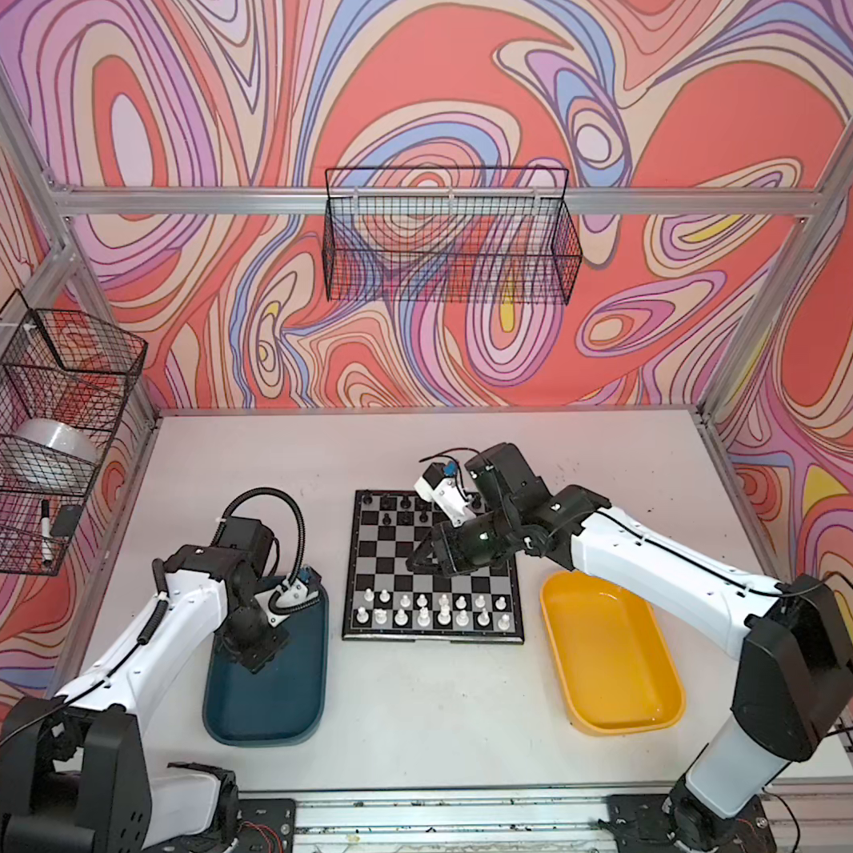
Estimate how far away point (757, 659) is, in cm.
45.1
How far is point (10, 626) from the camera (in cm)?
83.5
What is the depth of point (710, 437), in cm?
126.7
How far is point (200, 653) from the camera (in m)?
0.830
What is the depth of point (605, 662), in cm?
89.6
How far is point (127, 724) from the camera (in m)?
0.419
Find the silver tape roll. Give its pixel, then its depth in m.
(46, 442), 0.745 m
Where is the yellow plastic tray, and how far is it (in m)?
(617, 670), 0.897 m
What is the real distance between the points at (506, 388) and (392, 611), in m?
0.561
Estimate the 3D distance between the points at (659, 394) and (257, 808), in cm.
108.7
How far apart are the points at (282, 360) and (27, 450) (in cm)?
55.4
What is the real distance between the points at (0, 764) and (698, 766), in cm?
65.2
